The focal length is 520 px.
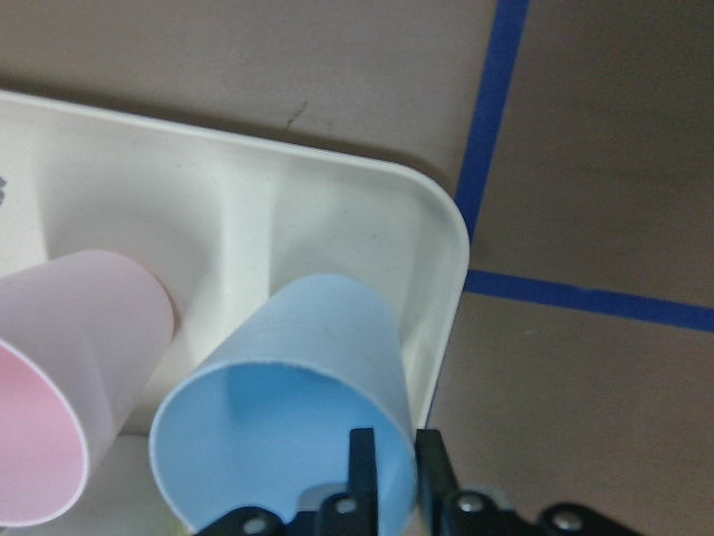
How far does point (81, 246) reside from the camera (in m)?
0.218

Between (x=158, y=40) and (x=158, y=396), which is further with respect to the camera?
(x=158, y=396)

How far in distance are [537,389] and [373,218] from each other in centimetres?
10.4

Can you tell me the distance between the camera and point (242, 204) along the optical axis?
20.3 centimetres

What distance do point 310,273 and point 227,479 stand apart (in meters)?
0.083

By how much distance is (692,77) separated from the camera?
0.562 feet

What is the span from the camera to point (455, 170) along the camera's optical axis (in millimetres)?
192

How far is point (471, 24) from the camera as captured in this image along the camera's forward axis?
173 mm

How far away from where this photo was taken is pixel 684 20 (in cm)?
16.5

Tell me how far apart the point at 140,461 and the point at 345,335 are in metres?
0.142

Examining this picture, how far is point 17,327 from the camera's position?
143 millimetres

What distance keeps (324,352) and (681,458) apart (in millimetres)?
187

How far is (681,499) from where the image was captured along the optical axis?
237 mm

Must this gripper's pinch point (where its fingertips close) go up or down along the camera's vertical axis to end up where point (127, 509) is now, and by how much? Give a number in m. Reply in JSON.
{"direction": "down", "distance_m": 0.040}

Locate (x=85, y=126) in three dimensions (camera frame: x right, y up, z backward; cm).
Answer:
(-10.6, 5.4, -19.8)

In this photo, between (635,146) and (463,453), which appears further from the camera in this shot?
(463,453)

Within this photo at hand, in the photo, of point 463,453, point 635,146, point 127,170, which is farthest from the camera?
point 463,453

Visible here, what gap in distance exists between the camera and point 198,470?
0.529 ft

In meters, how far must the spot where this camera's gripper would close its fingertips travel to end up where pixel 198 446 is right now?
0.064

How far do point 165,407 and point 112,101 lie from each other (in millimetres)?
121

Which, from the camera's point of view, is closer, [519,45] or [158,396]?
[519,45]

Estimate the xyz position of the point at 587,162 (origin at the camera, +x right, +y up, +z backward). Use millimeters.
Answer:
(81, 38, -185)

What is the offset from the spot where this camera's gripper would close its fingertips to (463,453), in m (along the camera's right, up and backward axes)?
(0.036, -0.028, -0.080)

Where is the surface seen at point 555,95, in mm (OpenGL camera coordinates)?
(67, 59, -178)

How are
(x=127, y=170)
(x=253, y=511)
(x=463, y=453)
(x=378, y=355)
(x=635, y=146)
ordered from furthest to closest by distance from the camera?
(x=463, y=453) > (x=127, y=170) > (x=635, y=146) > (x=378, y=355) > (x=253, y=511)

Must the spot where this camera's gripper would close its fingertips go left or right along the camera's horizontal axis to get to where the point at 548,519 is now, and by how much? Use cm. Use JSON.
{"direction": "right", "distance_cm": 2.7}

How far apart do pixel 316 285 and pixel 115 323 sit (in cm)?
7.1
